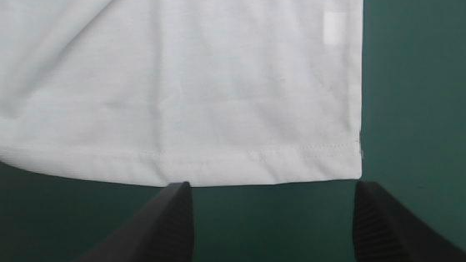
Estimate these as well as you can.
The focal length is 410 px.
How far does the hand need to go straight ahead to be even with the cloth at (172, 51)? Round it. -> The approach-axis offset between the TCP and the cloth at (172, 51) is 15 cm.
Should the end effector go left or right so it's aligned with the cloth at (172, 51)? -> The cloth at (172, 51) lies to the gripper's left.
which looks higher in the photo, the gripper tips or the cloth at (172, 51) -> In the photo, the cloth at (172, 51) appears higher than the gripper tips.
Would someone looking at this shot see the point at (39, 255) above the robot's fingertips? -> No.
